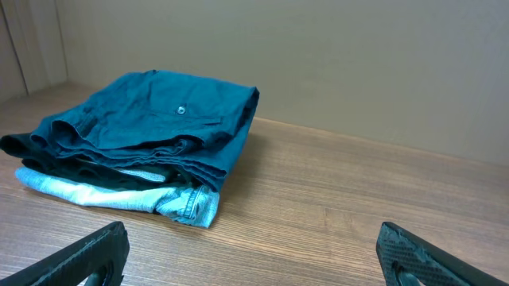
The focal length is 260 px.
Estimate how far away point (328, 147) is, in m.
0.55
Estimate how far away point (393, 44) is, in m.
0.51
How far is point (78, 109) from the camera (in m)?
0.35
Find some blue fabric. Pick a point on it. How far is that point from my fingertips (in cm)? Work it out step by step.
Where the fingertips would meet: pixel (252, 235), depth ≈ 9.5 cm
Blue fabric: pixel (186, 203), depth ≈ 29.4 cm
Forward = object depth - fingertip depth = 29.4 - 9.5 = 19.9 cm
Right of the fingertips ≈ -7.7 cm
Down from the fingertips ≈ 3.5 cm
Straight-line distance = √(forward² + right² + down²) = √(19.9² + (-7.7)² + 3.5²) = 21.6 cm
